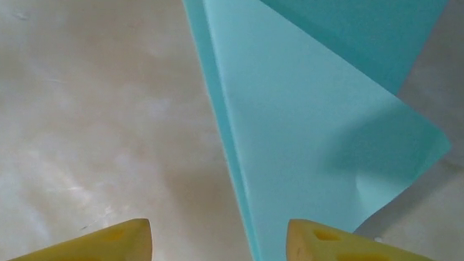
(1) Left or right: which way must the jaws travel to line up with the paper at x=311, y=32?
1: left
2: right
Solution: 2
(2) How much reach is still needed along the approach axis to get level with the paper at x=311, y=32?
1: 3.7cm
2: 6.7cm
Solution: 2
(3) In the camera's picture, would you move the gripper up or down to point at the paper at x=311, y=32?
1: up
2: down
Solution: 1
